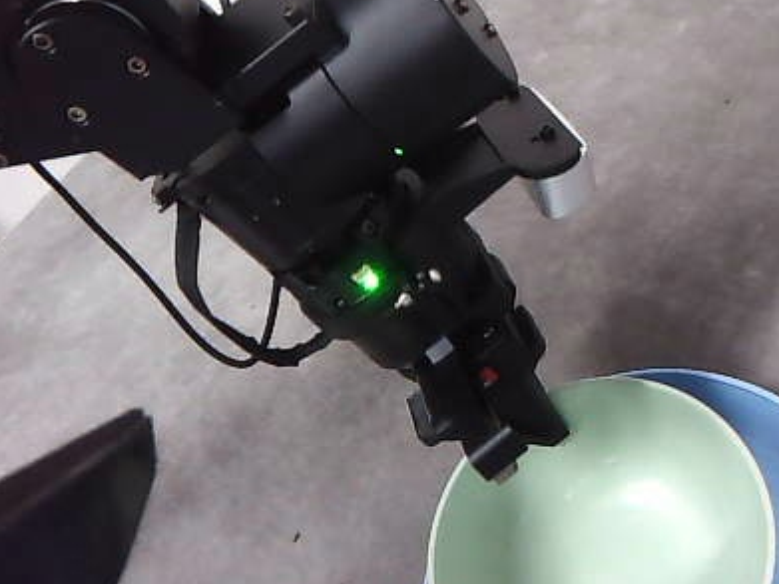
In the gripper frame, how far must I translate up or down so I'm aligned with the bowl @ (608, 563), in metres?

Move the gripper 0.200m down.

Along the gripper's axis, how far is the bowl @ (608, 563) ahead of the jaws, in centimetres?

19.8cm in the pointing direction.

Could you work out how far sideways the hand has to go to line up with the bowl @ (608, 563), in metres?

Looks like 0.052m to the right.

